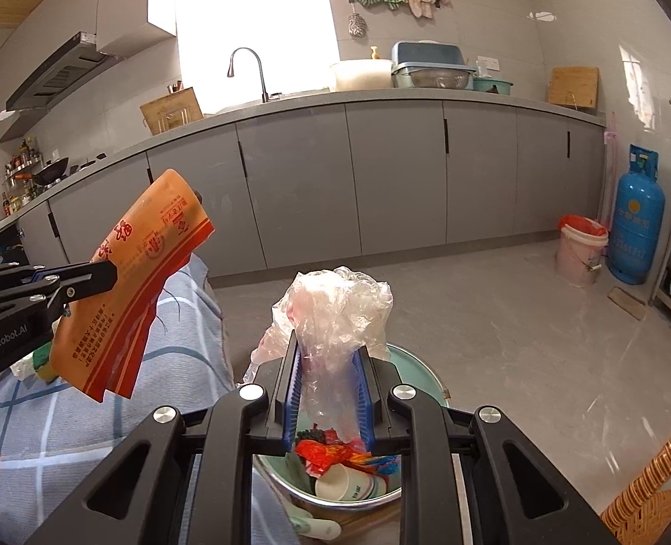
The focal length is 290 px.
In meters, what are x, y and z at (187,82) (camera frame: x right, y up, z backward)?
(-0.864, 1.127, -1.240)

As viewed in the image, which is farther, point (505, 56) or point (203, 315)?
point (505, 56)

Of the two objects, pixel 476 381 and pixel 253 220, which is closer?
pixel 476 381

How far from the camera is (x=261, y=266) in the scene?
1250 mm

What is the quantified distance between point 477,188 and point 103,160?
1.723 meters

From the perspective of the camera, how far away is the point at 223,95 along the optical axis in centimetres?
131.9

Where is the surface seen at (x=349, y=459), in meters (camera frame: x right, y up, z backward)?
(0.023, -0.268, -0.346)

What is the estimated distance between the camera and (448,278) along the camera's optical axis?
116.5 cm

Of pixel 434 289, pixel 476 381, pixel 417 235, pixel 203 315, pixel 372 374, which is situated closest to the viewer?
pixel 372 374

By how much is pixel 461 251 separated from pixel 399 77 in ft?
2.878

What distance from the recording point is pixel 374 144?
103.1cm

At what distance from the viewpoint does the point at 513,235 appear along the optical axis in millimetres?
1275

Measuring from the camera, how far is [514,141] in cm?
103.3

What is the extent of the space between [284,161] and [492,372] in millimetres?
1030

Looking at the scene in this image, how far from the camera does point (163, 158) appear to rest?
0.965 m

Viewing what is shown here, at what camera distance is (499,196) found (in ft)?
3.823

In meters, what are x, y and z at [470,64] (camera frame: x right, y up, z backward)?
(0.815, 1.212, -1.210)

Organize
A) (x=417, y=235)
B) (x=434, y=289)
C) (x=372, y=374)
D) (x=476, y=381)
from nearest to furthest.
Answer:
(x=372, y=374) → (x=476, y=381) → (x=434, y=289) → (x=417, y=235)

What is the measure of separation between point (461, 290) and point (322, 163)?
29.46 inches

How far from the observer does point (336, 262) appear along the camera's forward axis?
50.30 inches

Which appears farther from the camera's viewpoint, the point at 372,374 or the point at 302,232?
the point at 302,232

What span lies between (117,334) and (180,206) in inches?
3.80

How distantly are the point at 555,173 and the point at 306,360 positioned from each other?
1.643 m
